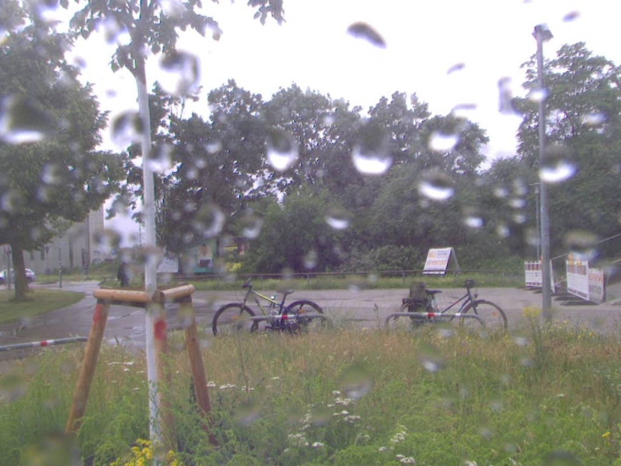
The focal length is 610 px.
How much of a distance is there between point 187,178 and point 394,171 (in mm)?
16214

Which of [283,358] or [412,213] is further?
[412,213]

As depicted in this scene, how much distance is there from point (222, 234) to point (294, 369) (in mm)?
46443

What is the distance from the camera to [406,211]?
1645 inches

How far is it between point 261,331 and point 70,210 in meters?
19.0

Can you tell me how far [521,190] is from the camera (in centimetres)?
4240

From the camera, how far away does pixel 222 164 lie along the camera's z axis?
50.1 meters

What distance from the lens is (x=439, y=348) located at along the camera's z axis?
7199 millimetres

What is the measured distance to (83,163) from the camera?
86.4 feet

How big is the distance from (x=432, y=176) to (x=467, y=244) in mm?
7098

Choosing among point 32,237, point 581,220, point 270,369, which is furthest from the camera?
point 581,220

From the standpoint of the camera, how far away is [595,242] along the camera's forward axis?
41.4m

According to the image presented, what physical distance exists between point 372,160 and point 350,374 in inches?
1854

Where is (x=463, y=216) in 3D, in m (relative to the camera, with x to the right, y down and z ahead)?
(10.02, -0.99, 39.84)

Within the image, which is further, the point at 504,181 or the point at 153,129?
the point at 504,181

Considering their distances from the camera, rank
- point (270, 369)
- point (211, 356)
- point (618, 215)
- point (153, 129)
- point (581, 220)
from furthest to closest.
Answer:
point (581, 220) → point (618, 215) → point (211, 356) → point (270, 369) → point (153, 129)

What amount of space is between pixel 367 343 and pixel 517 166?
40758mm

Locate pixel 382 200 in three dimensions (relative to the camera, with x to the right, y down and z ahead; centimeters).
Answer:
(511, -217, 4321)

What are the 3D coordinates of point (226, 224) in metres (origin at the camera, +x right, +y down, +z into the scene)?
(-6.72, -0.62, 48.49)

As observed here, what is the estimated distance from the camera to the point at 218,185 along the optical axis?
48793mm

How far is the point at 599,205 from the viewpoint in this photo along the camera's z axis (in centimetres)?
3717

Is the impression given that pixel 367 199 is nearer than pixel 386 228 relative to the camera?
No

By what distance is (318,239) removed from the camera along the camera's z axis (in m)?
43.1
